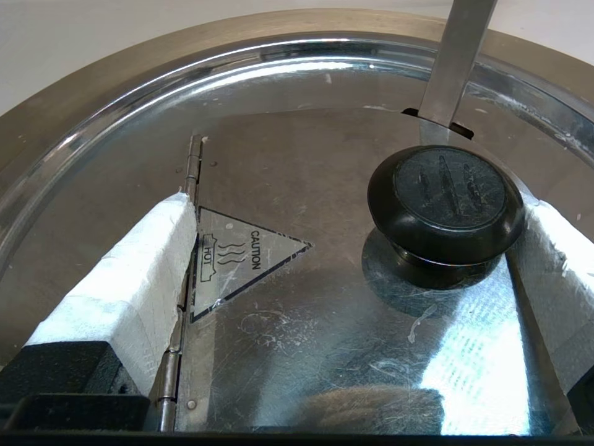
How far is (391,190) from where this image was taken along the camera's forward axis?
11.9 centimetres

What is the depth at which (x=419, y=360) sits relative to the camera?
0.114 metres

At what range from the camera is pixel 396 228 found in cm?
11.7

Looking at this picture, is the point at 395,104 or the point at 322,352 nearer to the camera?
the point at 322,352

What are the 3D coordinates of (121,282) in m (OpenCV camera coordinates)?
(-0.043, 0.014, 0.099)

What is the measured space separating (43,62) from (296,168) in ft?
0.524

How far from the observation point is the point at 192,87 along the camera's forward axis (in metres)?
0.188

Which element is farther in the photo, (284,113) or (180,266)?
(284,113)

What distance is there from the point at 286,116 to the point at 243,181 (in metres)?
0.042

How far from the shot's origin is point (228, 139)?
172 mm

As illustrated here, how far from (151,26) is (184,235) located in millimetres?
169

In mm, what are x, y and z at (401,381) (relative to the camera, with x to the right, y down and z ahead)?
(29, 45, 112)

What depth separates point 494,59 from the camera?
17.8 centimetres

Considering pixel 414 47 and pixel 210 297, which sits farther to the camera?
pixel 414 47

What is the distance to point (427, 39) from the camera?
0.194m

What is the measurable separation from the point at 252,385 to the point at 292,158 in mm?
87

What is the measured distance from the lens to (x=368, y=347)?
0.117 m

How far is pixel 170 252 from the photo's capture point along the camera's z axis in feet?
0.384

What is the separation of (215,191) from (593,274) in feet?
0.399

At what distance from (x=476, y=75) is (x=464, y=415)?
0.468ft

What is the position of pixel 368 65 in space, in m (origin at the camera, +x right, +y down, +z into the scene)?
(0.035, -0.076, 0.196)
